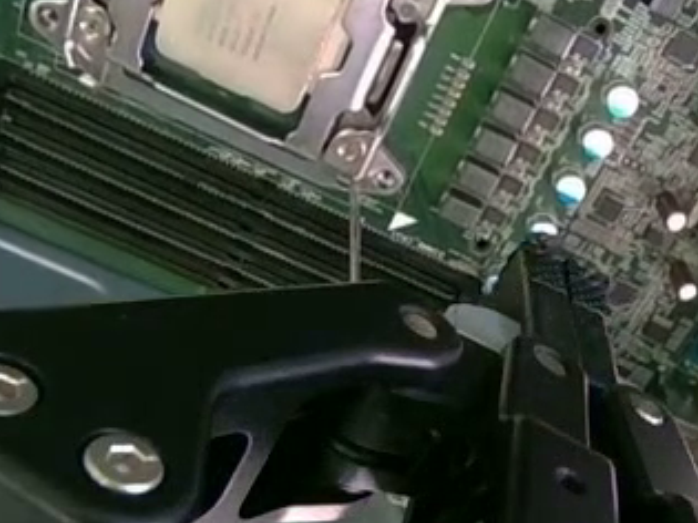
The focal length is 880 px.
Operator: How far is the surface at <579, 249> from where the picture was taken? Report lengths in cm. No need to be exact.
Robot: ~25cm
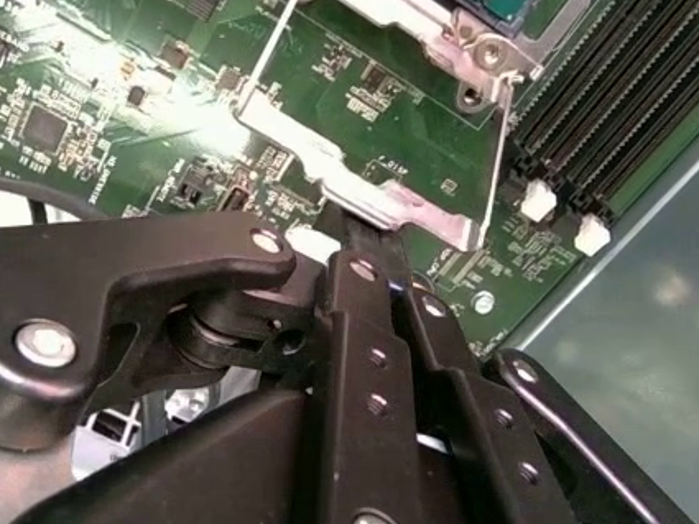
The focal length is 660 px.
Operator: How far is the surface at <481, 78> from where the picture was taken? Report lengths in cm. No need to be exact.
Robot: ~18cm
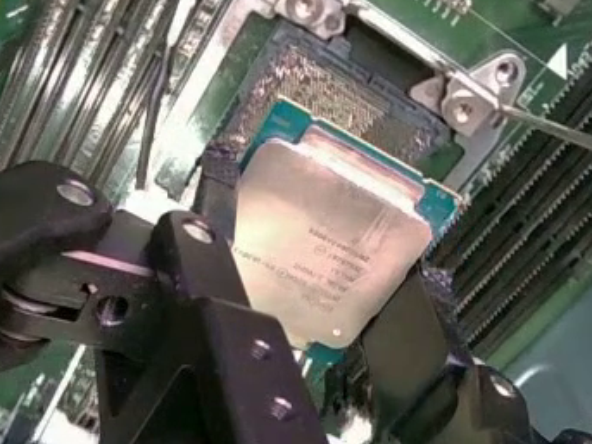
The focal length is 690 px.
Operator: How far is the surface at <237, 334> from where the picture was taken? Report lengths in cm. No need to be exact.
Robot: ~9cm
